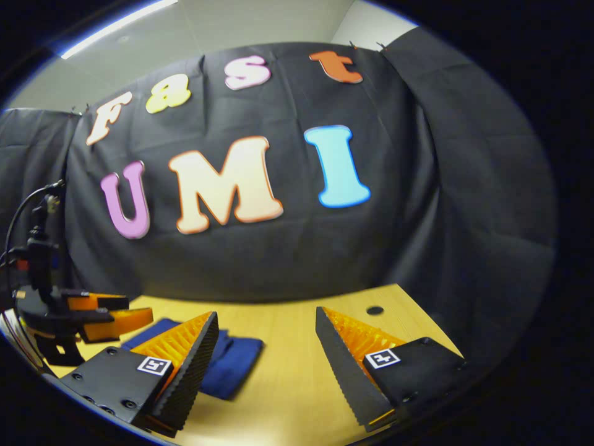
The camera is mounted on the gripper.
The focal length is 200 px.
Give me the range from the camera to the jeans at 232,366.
31.2 centimeters
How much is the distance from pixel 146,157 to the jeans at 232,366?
83.4 centimeters
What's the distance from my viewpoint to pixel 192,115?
56.7 centimeters
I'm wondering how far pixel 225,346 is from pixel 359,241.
51.9 centimeters
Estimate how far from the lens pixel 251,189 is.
59.2 centimeters
